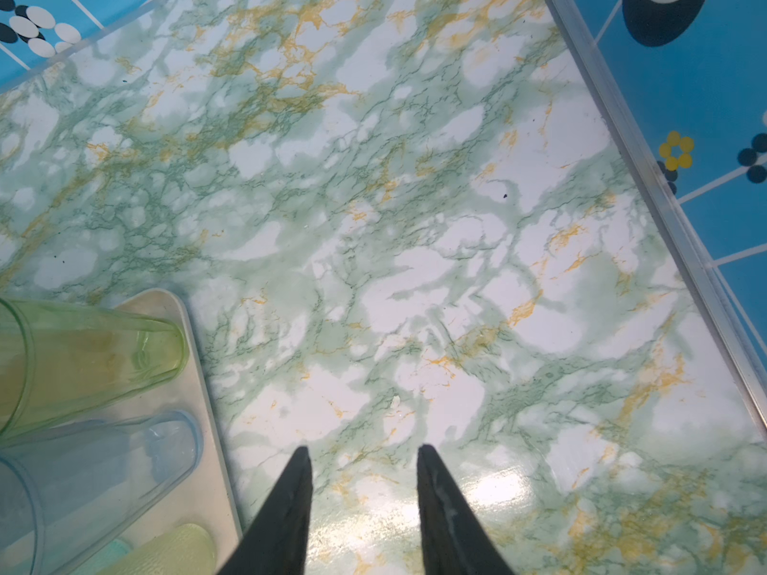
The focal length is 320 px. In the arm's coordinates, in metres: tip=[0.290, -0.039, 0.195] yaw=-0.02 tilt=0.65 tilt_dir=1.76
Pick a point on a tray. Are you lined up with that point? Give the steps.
Tray: pixel (201, 399)
Where the gripper would land if lowered vertically: (389, 383)
Offset right in the picture ≈ -0.174 m
Offset up in the picture ≈ -0.017 m
Picture right, in the arm's axes = (cos(yaw), sin(yaw)) = (cos(-0.02), sin(-0.02)) = (1.000, -0.020)
Picture up, in the arm's axes = (-sin(yaw), cos(yaw)) = (0.020, 1.000)
Move = offset right × picture right + offset up × picture up = -0.174 × (1.000, -0.020) + (-0.017) × (0.020, 1.000) = (-0.174, -0.014) m
Goal = tip + move = (0.290, -0.039) + (-0.174, -0.014) = (0.116, -0.053) m
Distance to move = √((-0.174)² + (-0.014)²) = 0.175 m
Lined up (within 0.02 m)? 0.175 ≥ 0.02, so no
